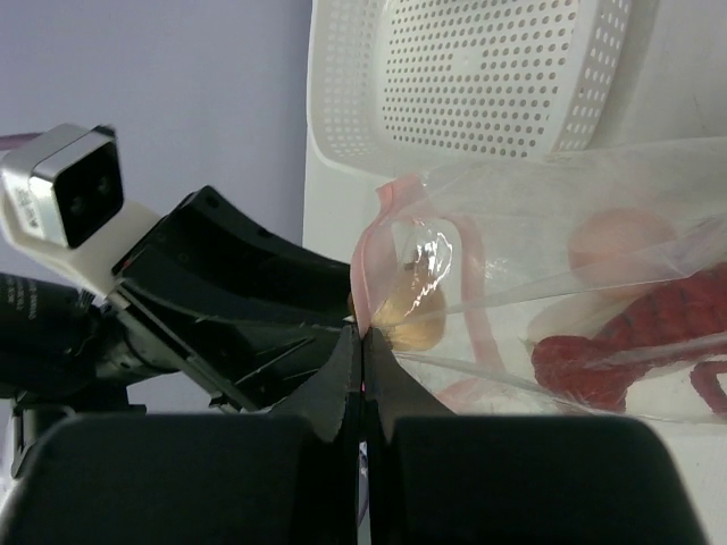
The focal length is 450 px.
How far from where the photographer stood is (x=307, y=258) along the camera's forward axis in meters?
0.245

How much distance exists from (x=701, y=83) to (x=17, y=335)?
1.397ft

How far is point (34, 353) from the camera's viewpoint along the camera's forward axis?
23.7cm

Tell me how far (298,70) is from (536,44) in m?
0.477

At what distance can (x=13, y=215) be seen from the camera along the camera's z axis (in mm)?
189

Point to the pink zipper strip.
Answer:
(369,244)

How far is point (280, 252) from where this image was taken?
0.245 meters

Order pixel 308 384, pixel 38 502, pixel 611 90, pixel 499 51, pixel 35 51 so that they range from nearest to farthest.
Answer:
pixel 38 502, pixel 308 384, pixel 611 90, pixel 499 51, pixel 35 51

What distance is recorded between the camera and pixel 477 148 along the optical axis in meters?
0.431

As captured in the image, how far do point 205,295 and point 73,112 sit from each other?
54.7 cm

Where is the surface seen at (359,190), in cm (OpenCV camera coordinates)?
(-1.2, -12.1, 61.8)

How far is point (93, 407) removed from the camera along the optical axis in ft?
0.923

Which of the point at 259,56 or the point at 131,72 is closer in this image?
the point at 131,72

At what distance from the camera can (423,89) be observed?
1.603ft

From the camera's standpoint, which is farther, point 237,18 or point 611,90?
point 237,18

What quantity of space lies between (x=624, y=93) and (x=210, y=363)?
32.9cm

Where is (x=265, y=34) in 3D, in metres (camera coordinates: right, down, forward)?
(-0.162, -0.382, 0.694)

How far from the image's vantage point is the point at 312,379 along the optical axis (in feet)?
0.315
